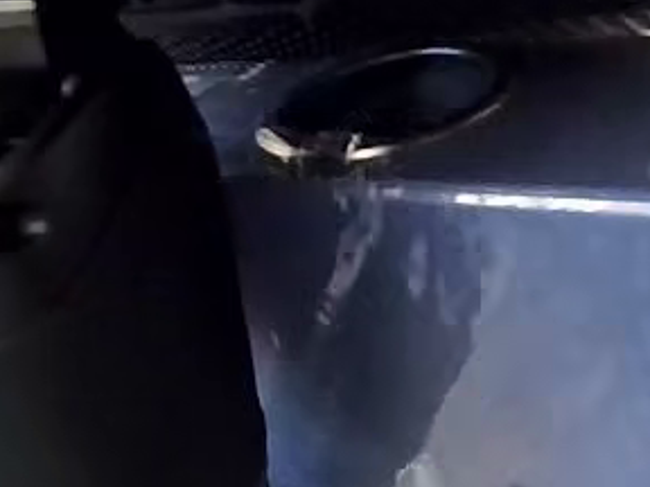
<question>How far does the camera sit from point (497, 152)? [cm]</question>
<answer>6.6 cm</answer>
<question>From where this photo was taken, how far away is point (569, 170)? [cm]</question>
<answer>6.3 cm</answer>
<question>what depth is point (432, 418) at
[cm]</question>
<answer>8.1 cm</answer>
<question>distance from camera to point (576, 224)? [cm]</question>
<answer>6.2 cm</answer>
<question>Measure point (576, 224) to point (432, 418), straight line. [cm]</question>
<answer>3.1 cm</answer>
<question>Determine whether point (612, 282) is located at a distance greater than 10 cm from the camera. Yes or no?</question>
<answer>no</answer>
